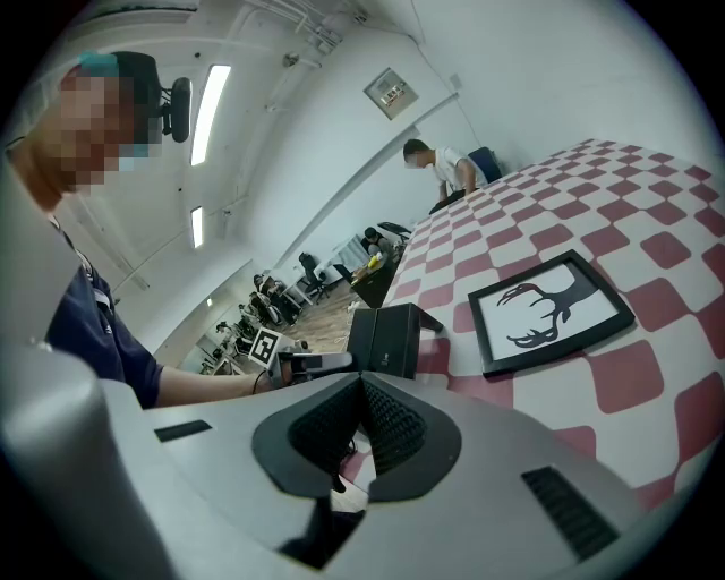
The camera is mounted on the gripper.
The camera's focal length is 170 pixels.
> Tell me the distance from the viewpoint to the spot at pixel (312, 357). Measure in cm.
roughly 26.2 centimetres
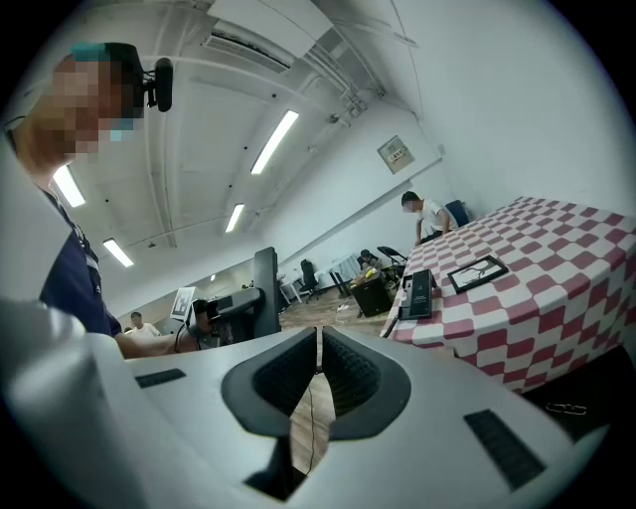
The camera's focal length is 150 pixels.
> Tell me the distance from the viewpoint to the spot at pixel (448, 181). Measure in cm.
roughly 179.9 centimetres
